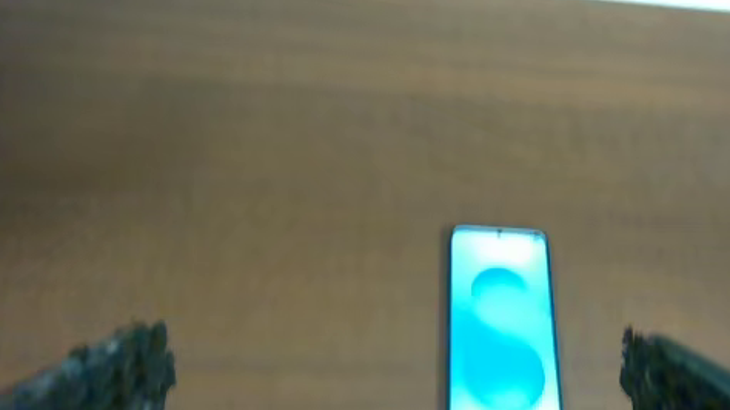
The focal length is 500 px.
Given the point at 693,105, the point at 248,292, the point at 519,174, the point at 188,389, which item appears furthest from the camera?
the point at 693,105

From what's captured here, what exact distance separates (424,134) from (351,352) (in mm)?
182

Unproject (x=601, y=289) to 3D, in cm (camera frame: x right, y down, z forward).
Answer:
(17.5, 6.2, 35.9)

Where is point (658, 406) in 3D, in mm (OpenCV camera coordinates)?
(52, 36, 86)

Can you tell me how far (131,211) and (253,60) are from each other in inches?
6.38

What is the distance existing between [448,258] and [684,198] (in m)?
0.208

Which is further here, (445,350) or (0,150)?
(0,150)

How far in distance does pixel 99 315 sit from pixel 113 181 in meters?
0.102

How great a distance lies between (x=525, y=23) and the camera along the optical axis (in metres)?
0.466

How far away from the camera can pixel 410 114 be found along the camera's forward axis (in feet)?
1.384

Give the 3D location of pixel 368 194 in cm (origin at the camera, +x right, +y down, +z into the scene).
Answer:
(0.4, -0.8, 39.0)

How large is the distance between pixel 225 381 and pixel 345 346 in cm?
7.9

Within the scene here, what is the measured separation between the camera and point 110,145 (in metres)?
0.407

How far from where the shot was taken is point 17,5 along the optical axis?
466 millimetres

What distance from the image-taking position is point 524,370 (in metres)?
0.328

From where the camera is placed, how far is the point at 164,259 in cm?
36.9

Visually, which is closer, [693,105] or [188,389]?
[188,389]

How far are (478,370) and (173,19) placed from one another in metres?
0.396

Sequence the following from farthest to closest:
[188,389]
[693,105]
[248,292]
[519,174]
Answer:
1. [693,105]
2. [519,174]
3. [248,292]
4. [188,389]

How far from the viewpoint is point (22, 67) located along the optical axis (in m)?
0.437

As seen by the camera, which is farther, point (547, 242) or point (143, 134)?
point (143, 134)

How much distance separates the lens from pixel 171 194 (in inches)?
15.34

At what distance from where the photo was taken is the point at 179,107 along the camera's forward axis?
422 mm
